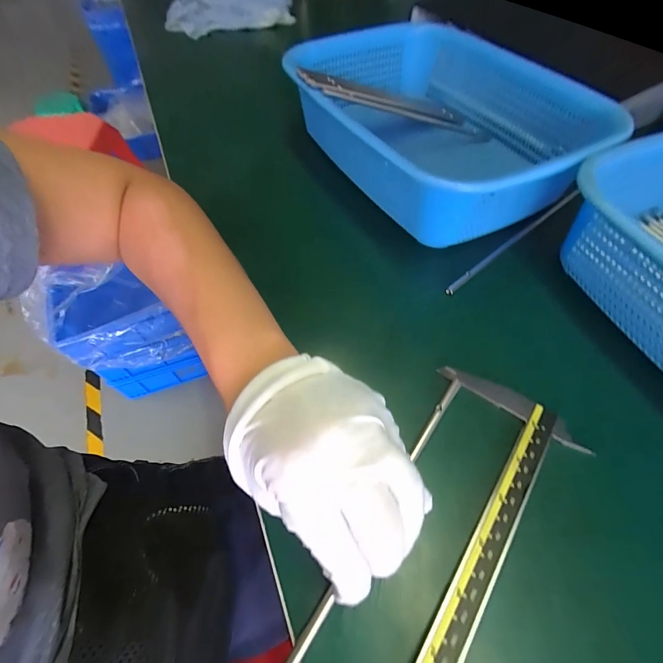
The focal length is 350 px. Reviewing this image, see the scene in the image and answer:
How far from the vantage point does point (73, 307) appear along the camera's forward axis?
76.9 cm

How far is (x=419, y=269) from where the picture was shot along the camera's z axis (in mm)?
310

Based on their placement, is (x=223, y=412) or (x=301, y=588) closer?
(x=301, y=588)

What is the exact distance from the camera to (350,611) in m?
0.166

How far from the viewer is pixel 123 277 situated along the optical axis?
84.7cm

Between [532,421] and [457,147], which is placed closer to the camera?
[532,421]

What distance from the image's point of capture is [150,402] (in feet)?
3.314

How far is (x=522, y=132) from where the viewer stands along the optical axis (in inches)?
13.79

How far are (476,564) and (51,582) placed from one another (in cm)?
25.5

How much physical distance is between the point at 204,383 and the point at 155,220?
0.858 metres

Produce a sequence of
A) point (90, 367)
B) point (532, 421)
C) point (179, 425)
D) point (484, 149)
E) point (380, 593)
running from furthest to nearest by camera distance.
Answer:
point (179, 425), point (90, 367), point (484, 149), point (532, 421), point (380, 593)

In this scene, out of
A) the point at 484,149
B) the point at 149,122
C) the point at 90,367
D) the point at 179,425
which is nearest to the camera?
the point at 484,149

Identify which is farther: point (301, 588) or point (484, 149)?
point (484, 149)

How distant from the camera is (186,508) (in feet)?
1.051

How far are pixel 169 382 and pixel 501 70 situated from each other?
38.40 inches

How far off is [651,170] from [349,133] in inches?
9.54

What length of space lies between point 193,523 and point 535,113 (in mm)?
488

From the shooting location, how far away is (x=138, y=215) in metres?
0.234

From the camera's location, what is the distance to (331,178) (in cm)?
35.1

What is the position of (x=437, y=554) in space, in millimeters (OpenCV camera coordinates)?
(55, 115, 181)

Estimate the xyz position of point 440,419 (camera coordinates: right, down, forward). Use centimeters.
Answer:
(6.7, 5.5, 21.7)

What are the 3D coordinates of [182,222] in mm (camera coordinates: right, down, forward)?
(-100, -73, 235)

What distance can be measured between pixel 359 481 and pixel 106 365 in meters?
0.843
